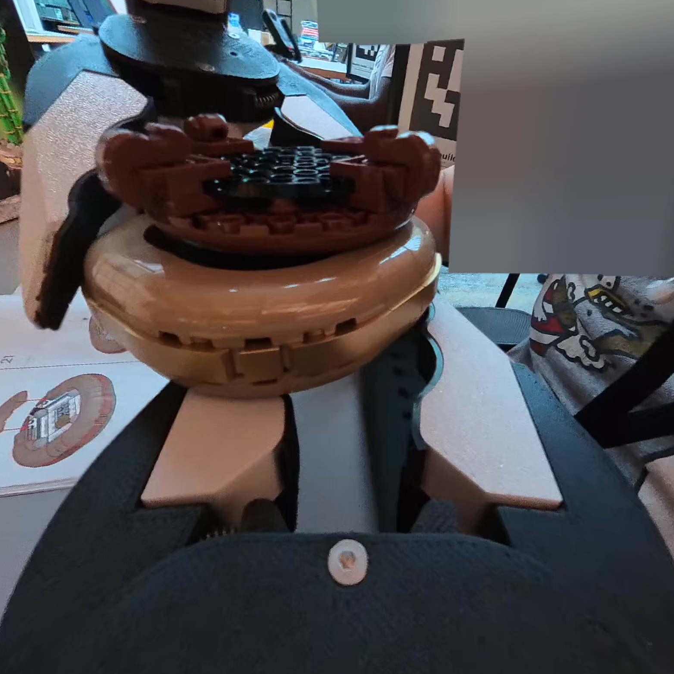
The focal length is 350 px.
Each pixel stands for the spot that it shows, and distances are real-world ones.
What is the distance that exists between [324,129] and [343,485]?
200 mm

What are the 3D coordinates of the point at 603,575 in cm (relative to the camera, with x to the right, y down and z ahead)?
(4.0, 3.5, 5.1)

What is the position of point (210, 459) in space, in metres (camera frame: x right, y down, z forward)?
(-0.025, 0.024, 0.072)

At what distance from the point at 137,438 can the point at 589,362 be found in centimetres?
26.4

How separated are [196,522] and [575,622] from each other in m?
0.057

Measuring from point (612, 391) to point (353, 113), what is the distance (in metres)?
0.899

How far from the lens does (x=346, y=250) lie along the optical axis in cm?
8.4

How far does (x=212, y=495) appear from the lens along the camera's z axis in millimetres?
66

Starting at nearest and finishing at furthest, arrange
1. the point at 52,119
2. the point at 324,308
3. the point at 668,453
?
the point at 324,308 < the point at 52,119 < the point at 668,453

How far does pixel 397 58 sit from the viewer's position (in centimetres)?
58.7

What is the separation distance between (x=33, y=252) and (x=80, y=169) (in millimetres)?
29

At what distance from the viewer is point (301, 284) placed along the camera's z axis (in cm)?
7.4

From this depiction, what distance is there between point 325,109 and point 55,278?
0.133 metres

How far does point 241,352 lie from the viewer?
0.074 m

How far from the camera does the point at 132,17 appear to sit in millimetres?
153

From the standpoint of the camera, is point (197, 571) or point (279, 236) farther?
point (279, 236)

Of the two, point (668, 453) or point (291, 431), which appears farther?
point (668, 453)

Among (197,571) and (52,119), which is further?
(52,119)

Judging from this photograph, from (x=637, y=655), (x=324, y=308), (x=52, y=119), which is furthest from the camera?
(x=52, y=119)

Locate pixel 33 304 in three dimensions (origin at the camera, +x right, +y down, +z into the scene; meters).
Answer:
(-0.073, -0.008, 0.089)

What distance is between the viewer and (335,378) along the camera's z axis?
0.086m

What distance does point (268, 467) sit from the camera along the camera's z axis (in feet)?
0.236

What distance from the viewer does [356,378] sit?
0.295 m
